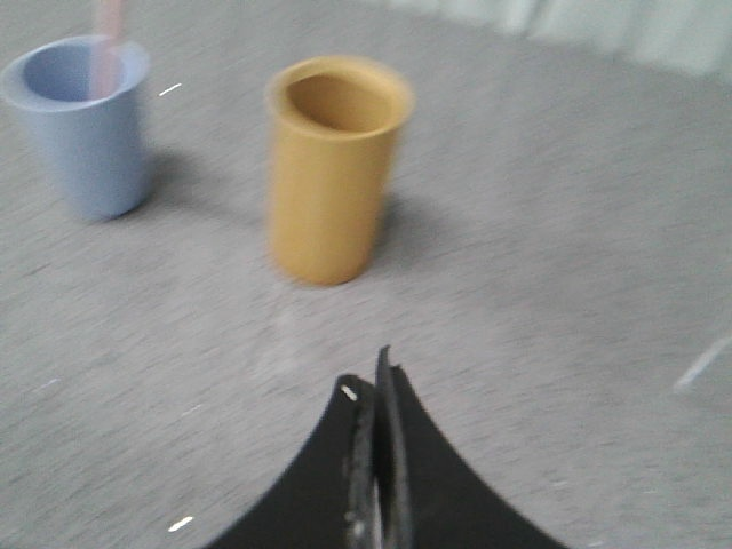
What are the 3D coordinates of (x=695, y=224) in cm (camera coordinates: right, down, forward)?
(29.0, -3.2, 49.4)

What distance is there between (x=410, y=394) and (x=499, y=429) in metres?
0.267

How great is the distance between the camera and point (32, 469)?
303 mm

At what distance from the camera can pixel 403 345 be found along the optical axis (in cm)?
37.9

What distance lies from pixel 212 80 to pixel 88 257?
0.806 ft

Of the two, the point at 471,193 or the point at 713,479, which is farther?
the point at 471,193

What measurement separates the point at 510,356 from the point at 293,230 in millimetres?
169

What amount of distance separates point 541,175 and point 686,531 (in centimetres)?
30.7

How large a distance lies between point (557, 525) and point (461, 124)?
37.6 cm

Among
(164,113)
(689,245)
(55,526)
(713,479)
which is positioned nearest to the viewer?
(55,526)

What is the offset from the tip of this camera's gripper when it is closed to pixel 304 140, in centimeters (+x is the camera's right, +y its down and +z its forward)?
(-3.5, -9.9, 19.7)

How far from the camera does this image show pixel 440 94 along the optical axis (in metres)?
0.593

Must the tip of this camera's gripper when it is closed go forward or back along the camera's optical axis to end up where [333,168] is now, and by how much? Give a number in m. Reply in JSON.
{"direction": "forward", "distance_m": 0.207}

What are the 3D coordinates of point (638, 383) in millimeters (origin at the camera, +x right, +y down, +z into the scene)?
(184, 82, 379)

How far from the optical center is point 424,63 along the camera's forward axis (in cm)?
63.0

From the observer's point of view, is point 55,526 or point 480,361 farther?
point 480,361

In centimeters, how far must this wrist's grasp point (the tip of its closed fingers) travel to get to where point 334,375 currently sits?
24.6

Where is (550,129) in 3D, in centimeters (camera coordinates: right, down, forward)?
(19.0, -13.2, 57.0)

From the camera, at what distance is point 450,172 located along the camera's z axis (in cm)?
50.9

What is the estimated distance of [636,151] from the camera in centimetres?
55.9

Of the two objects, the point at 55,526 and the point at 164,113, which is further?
the point at 164,113

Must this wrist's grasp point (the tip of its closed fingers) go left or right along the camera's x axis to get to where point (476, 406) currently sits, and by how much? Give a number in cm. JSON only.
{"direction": "right", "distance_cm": 6.9}

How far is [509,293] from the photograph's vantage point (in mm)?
420

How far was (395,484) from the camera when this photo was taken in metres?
0.076

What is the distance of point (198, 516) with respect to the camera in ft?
0.970

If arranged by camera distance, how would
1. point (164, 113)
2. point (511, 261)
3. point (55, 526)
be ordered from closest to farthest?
point (55, 526), point (511, 261), point (164, 113)

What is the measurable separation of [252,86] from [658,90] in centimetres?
44.8
